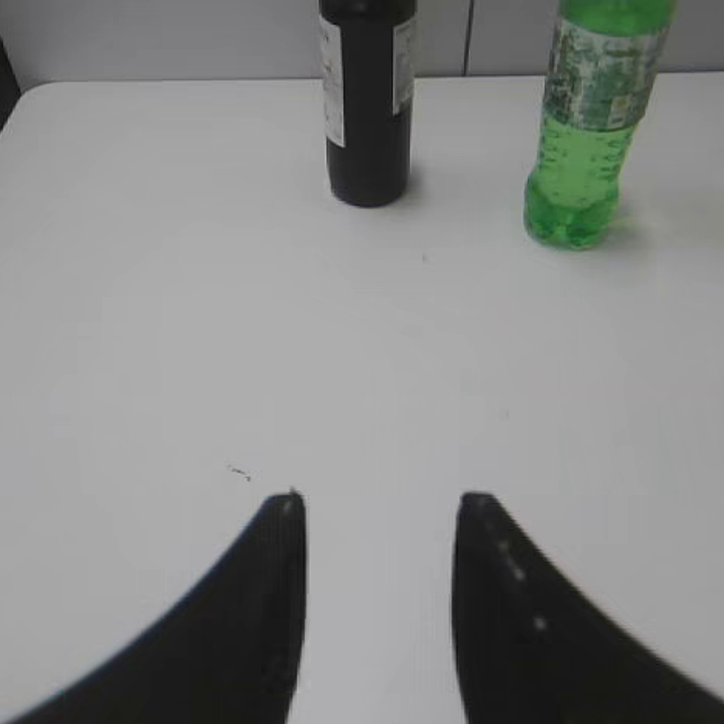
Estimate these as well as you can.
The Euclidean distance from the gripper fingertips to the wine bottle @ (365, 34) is 15 inches.
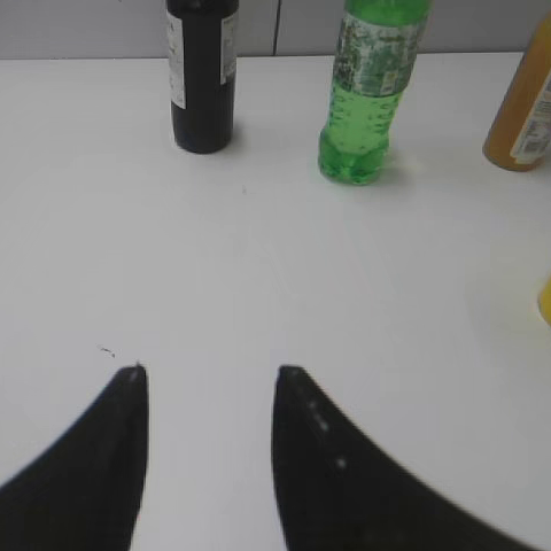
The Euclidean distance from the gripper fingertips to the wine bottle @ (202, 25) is 15 inches.
